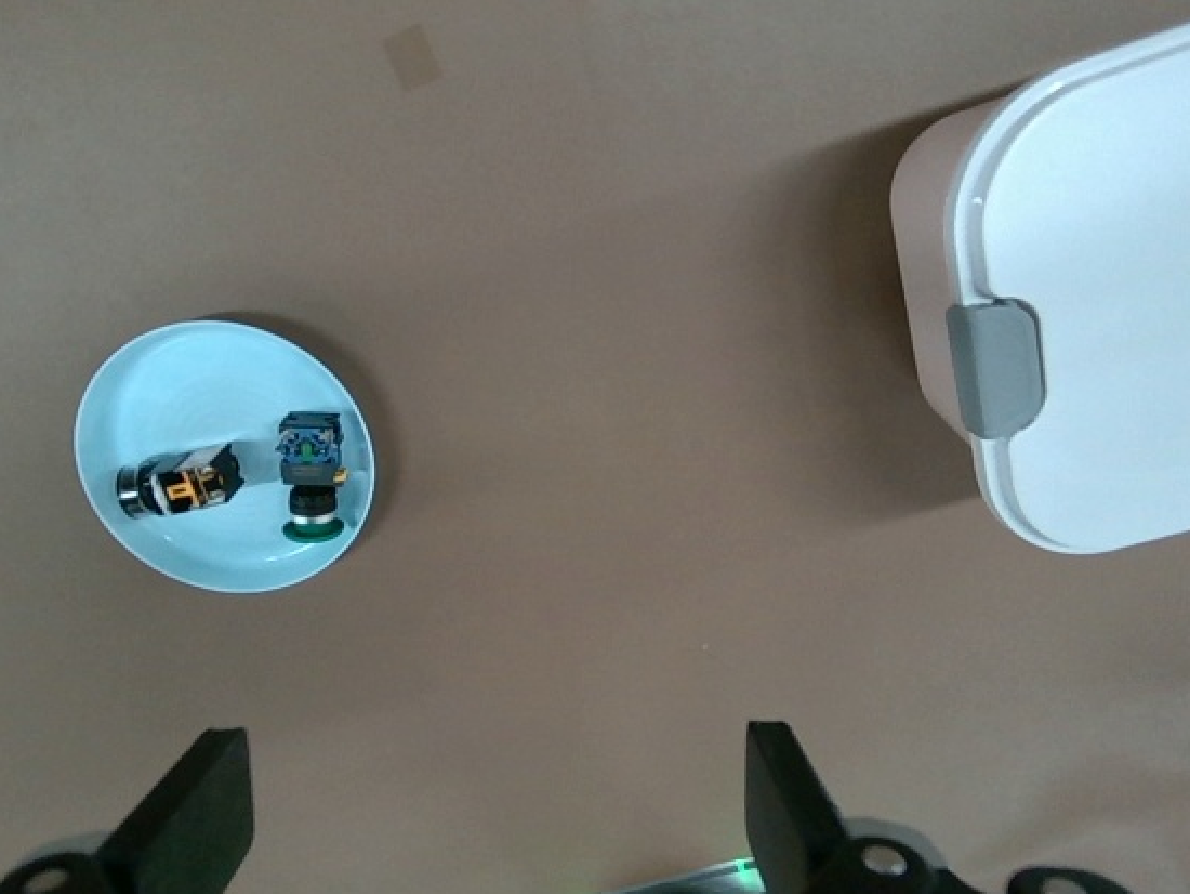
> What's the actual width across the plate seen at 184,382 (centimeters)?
Roughly 18cm.
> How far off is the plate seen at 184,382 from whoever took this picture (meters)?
Estimated at 0.52m.
